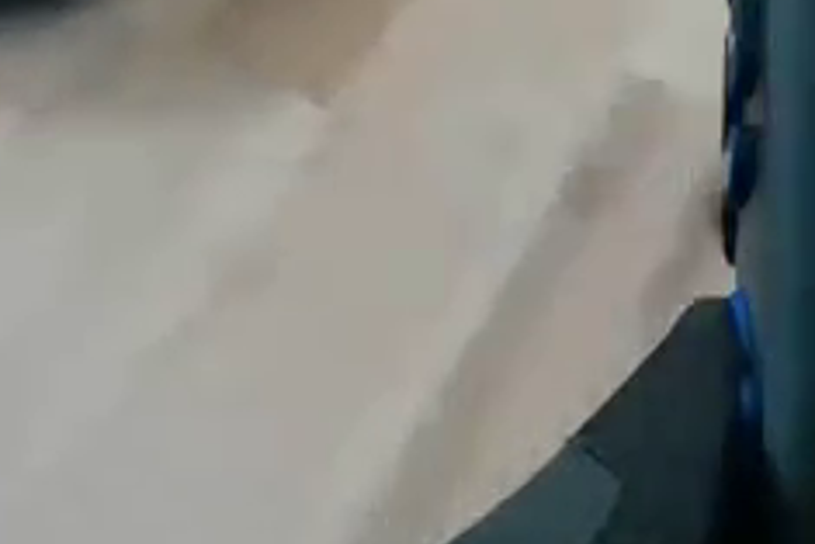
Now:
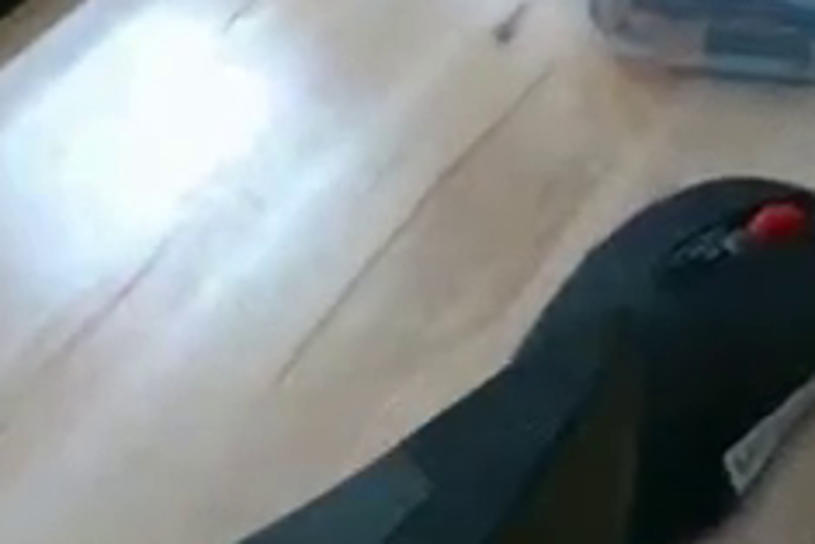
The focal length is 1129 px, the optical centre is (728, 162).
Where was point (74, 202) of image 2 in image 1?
out of view
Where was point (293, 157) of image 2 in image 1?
out of view
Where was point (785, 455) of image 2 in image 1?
out of view
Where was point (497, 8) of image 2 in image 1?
out of view
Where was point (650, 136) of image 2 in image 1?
out of view
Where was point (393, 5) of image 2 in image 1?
out of view
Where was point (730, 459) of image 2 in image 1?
out of view
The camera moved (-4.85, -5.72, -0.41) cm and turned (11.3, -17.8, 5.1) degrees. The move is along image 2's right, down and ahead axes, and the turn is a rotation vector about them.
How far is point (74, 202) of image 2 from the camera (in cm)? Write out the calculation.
Same point in image 1: out of view, so can't triangulate
Estimated depth ≈ 35.0 cm
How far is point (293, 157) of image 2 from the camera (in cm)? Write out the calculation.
Same point in image 1: out of view, so can't triangulate
Estimated depth ≈ 34.8 cm
